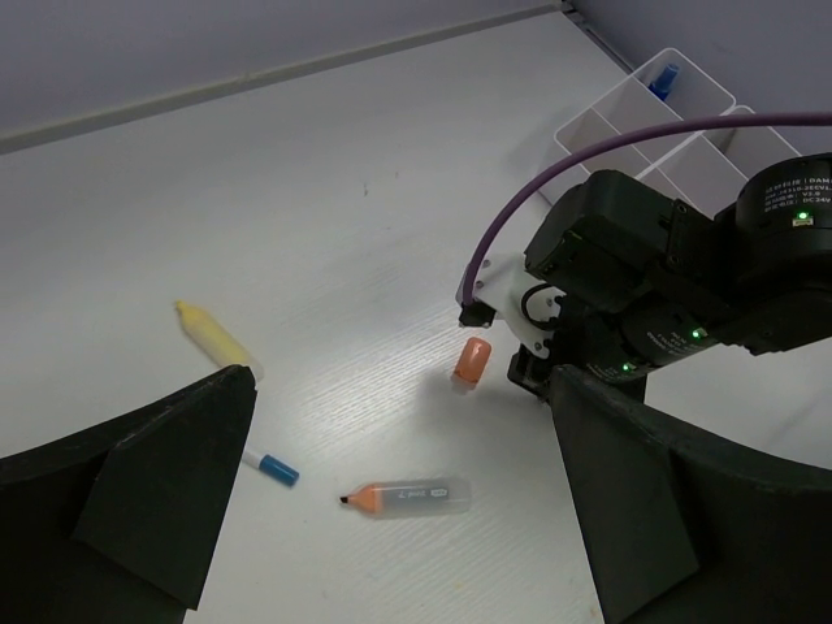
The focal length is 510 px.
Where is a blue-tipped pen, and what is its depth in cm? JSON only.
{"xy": [271, 466], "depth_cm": 39.0}
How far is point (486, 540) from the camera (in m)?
0.397
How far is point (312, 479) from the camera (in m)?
0.398
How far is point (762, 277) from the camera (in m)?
0.229
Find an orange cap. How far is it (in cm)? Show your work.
Pixel: (472, 359)
Endpoints: (460, 388), (482, 340)
Size in the image = sqrt((482 - 460)**2 + (388 - 340)**2) = 53 px
Physical size ~ 4.8 cm
Distance from the camera = focal length * physical size / size in the image = 510 * 4.8 / 53 = 46.2 cm
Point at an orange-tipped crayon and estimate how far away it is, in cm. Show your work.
Pixel: (406, 495)
Endpoints: (342, 503), (469, 494)
Size in the image = sqrt((469 - 342)**2 + (503 - 494)**2) = 127 px
Physical size ~ 10.0 cm
Distance from the camera = focal length * physical size / size in the image = 510 * 10.0 / 127 = 40.2 cm
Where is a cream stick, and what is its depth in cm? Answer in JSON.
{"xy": [215, 336], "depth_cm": 42.5}
